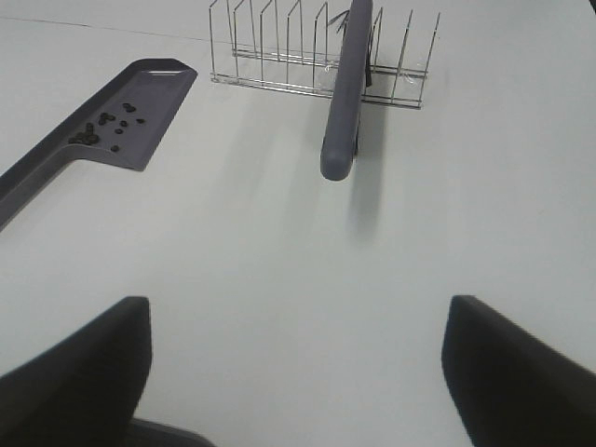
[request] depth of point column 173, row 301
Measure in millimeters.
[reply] 423 millimeters
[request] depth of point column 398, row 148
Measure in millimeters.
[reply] 572 millimeters
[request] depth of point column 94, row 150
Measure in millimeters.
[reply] 549 millimeters
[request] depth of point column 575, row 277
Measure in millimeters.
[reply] 442 millimeters
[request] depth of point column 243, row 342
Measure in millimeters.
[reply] 396 millimeters
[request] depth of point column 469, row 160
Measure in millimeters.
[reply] 556 millimeters
